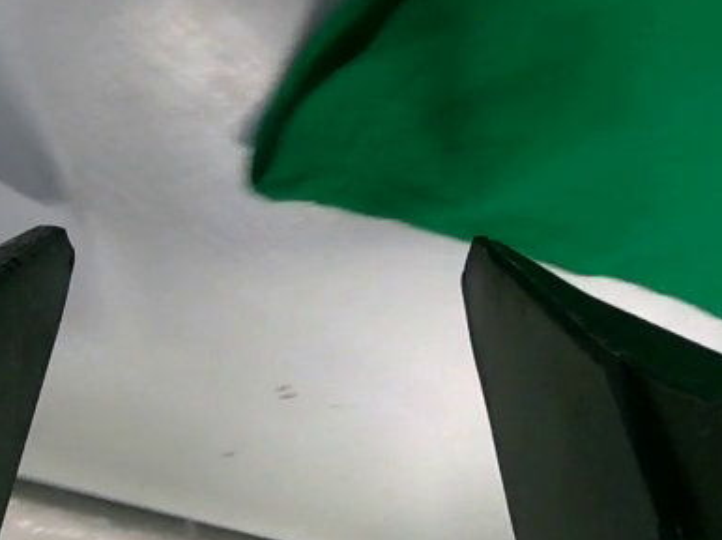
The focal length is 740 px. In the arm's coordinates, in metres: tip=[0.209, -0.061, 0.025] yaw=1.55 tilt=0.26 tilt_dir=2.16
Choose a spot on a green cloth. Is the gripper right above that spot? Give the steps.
Green cloth: at (612, 66)
Going straight down, the gripper lands at: (250, 188)
Gap right in the picture ~ 0.076 m
Gap up in the picture ~ 0.026 m
Picture right, in the arm's axes = (cos(yaw), sin(yaw)) = (cos(1.55), sin(1.55)) = (0.021, 1.000)
Picture up, in the arm's axes = (-sin(yaw), cos(yaw)) = (-1.000, 0.021)
Move = gap right * picture right + gap up * picture up = 0.076 * (0.021, 1.000) + 0.026 * (-1.000, 0.021) = (-0.024, 0.077) m
New position = tip + move = (0.209, -0.061) + (-0.024, 0.077) = (0.185, 0.016) m
Length of the move = sqrt((-0.024)**2 + 0.077**2) = 0.081 m
Lined up (within 0.02 m)? 0.081 >= 0.02, so no
